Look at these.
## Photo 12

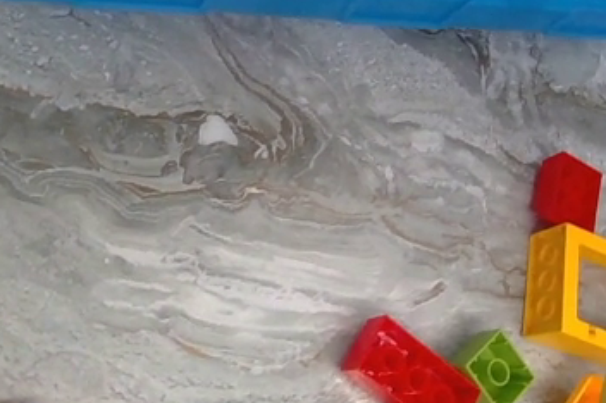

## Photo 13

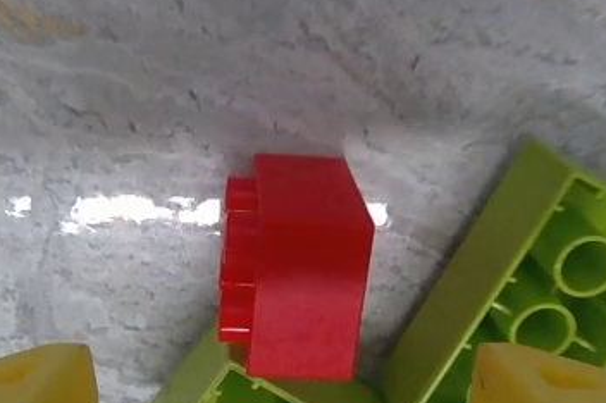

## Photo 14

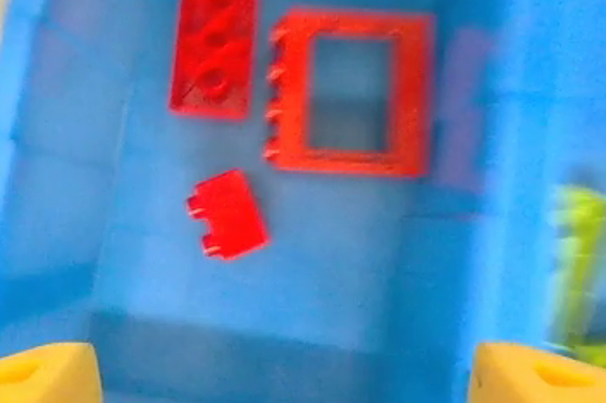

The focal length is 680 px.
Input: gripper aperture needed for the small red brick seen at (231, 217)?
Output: around 2.2 centimeters
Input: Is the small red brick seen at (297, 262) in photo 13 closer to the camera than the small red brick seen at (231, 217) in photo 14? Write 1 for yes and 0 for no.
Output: 1
